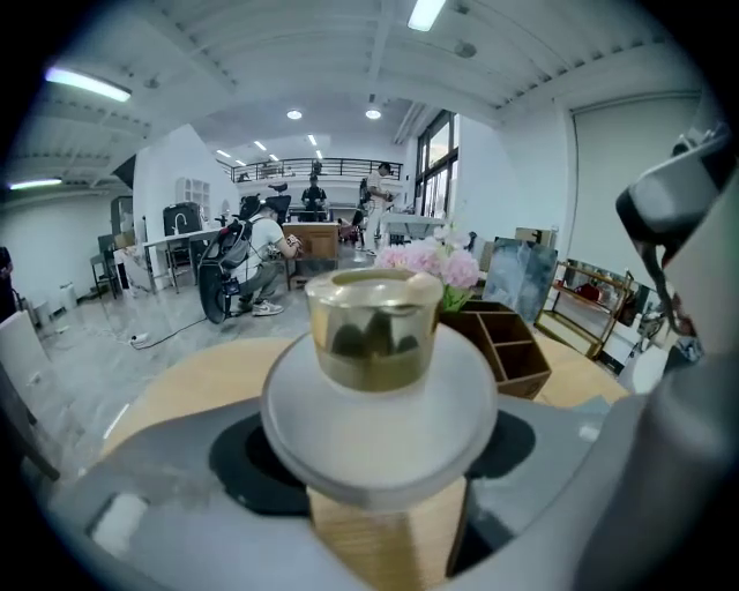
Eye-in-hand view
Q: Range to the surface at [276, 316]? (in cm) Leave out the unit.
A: 130
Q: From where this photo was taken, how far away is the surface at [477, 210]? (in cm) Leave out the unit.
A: 245
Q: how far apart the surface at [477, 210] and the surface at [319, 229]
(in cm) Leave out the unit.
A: 251
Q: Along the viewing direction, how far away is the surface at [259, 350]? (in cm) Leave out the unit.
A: 29
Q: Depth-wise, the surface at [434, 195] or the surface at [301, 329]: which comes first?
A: surface at [301, 329]
